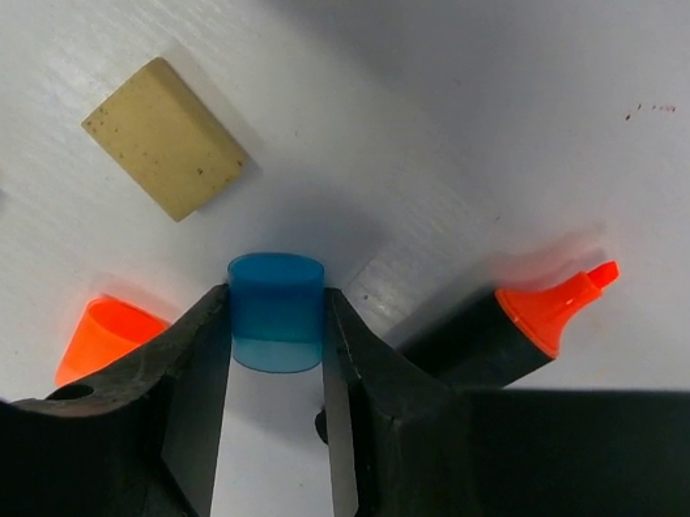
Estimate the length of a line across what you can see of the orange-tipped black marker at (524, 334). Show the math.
Real size ≈ 2.5 cm
Edge pixels: (499, 288), (541, 365)
Apparent size = sqrt((541 - 499)^2 + (365 - 288)^2) = 88 px
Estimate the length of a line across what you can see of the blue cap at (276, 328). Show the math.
Real size ≈ 3.3 cm
Edge pixels: (276, 253), (276, 372)
Apparent size = 372 - 253 = 119 px
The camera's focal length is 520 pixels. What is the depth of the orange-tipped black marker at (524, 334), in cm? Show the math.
Distance = focal length * real size / apparent size = 520 * 2.5 / 88 = 14.8 cm
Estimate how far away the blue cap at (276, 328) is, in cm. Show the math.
Distance = focal length * real size / apparent size = 520 * 3.3 / 119 = 14.4 cm
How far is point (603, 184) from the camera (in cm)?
13.0
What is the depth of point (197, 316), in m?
0.115
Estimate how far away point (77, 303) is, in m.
0.155
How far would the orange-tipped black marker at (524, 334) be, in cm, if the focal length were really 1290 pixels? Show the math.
Distance = focal length * real size / apparent size = 1290 * 2.5 / 88 = 36.6 cm
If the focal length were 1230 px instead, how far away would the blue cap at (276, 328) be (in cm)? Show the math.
Distance = focal length * real size / apparent size = 1230 * 3.3 / 119 = 34.1 cm
